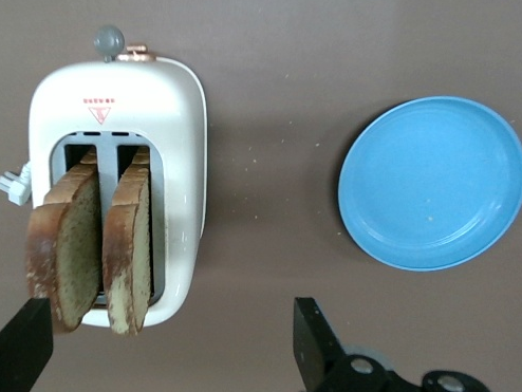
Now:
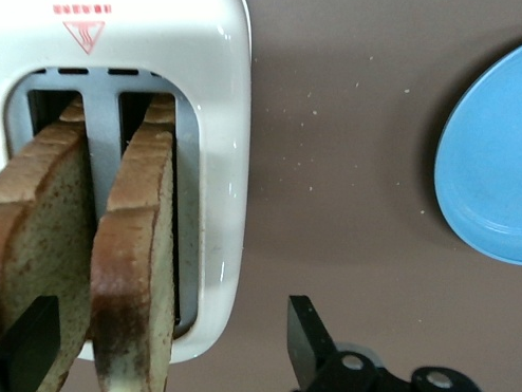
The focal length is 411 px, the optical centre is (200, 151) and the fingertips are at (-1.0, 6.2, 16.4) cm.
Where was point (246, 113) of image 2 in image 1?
[194, 156]
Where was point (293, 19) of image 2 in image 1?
[235, 97]
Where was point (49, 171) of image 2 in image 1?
[78, 188]
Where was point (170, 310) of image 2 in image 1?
[146, 272]
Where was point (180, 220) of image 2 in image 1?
[153, 223]
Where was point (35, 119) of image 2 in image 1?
[67, 162]
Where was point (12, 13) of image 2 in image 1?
[60, 102]
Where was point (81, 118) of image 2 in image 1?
[94, 161]
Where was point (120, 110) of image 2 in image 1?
[118, 155]
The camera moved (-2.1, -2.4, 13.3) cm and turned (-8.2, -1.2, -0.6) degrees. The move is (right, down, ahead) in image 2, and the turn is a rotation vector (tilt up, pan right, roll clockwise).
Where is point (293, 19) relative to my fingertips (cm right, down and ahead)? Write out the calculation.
Match in image 1: (235, 97)
Lens distortion: small
Corrected for the turn = (235, 97) rotated by (8.2, 1.2, 0.6) degrees = (246, 36)
Shift in x = 246 − 293 = -47 px
Pixels from centre = 246 − 200 = 46 px
Depth = (focal length × move right − pixels from centre × move ahead) / shift = (411 × (-2.1) − 46 × 13.3) / (-47) = (-863.1 − 611.8) / (-47) = -1474.9 / (-47) = 31.4 cm
Right of the camera = (x − centre x) × depth / focal length = (293 − 200) × 31.4 / 411 = 7.1 cm
Down from the camera = (y − centre y) × depth / focal length = (19 − 151) × 31.4 / 411 = -10.1 cm
Offset = (right, down, depth) − fingertips = (7.1, -10.1, 31.4) − (-1.0, 6.2, 16.4) = (8.1, -16.3, 15.0) cm
Between the fingers? no
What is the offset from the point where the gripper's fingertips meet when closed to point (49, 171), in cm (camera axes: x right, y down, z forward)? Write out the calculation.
Match in image 1: (78, 188)
Lens distortion: small
Corrected for the turn = (78, 188) rotated by (8.2, 1.2, 0.6) degrees = (88, 128)
Shift in y = 128 − 171 = -43 px
Pixels from centre = 128 − 151 = -23 px
Depth = (focal length × move down − pixels from centre × move ahead) / shift = (411 × (-2.4) − (-23) × 13.3) / (-43) = (-986.4 − (-305.9)) / (-43) = -680.5 / (-43) = 15.8 cm
Right of the camera = (x − centre x) × depth / focal length = (49 − 200) × 15.8 / 411 = -5.8 cm
Down from the camera = (y − centre y) × depth / focal length = (171 − 151) × 15.8 / 411 = 0.8 cm
Offset = (right, down, depth) − fingertips = (-5.8, 0.8, 15.8) − (-1.0, 6.2, 16.4) = (-4.8, -5.4, -0.6) cm
Between the fingers? no
